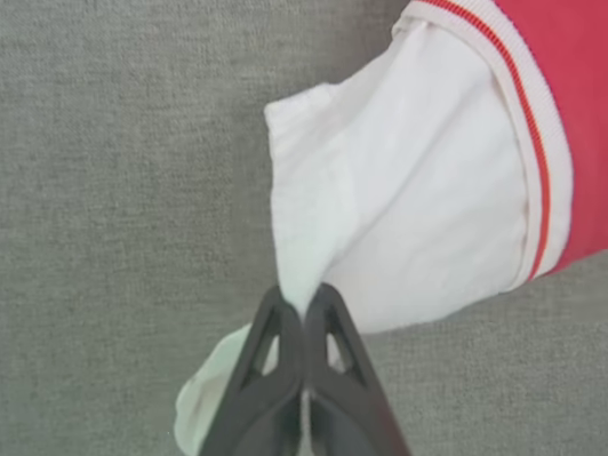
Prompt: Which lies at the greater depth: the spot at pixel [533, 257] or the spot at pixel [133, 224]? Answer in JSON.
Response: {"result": "spot at pixel [133, 224]"}

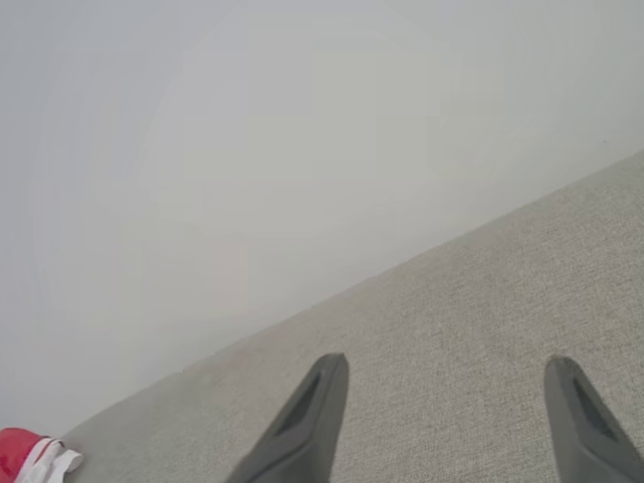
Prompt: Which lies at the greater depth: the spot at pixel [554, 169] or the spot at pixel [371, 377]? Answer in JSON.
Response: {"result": "spot at pixel [554, 169]"}

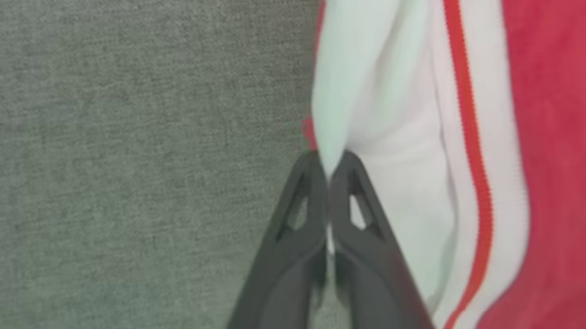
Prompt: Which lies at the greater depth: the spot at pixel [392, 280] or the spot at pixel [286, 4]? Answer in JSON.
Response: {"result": "spot at pixel [286, 4]"}

